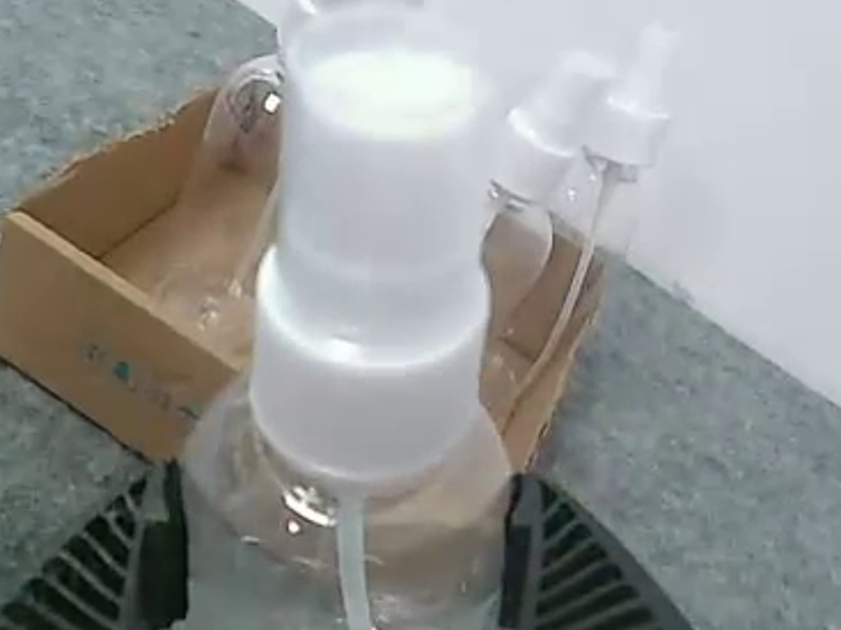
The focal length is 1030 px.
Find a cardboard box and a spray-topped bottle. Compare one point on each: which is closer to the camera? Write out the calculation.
Cardboard box: at (65, 324), depth ≈ 28.7 cm
Spray-topped bottle: at (594, 202), depth ≈ 32.8 cm
Depths: 28.7 < 32.8
Answer: cardboard box
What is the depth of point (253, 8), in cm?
54.5
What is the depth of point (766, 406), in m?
0.449
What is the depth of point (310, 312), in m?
0.097
